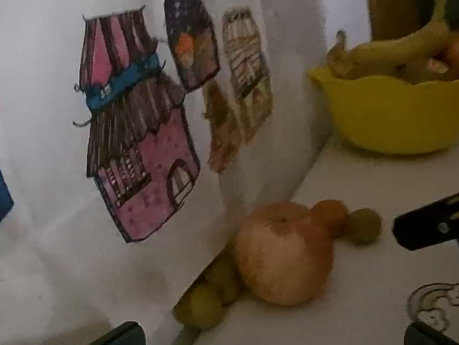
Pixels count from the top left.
<question>With y measured downward from the top of the image, whose center has the lower y number, the banana or the small green fruit at (364, 225)?
1: the banana
2: the small green fruit</question>
<answer>1: the banana</answer>
<question>If I put my fingers on the left side of the reddish-yellow apple, from the camera's view, are they between the reddish-yellow apple and the banana?
1: yes
2: no</question>
<answer>2: no</answer>
<question>If the camera's near clipping plane were pushed steadily outward, which of the banana or the reddish-yellow apple would get clipped first?
1: the banana
2: the reddish-yellow apple</question>
<answer>2: the reddish-yellow apple</answer>
<question>Suppose two copies of the small green fruit at (364, 225) slid sideways at the same speed in opposite directions. Which way, left or right, is the one that exits the photo last going?
1: left
2: right</question>
<answer>1: left</answer>
<question>Towing the banana and the reddish-yellow apple away from the lens together, is the reddish-yellow apple the trailing one?
1: yes
2: no</question>
<answer>1: yes</answer>
<question>If the gripper were directly over the reddish-yellow apple but should be over the banana, which way should it shift to correct the error, right or left?
1: left
2: right</question>
<answer>2: right</answer>
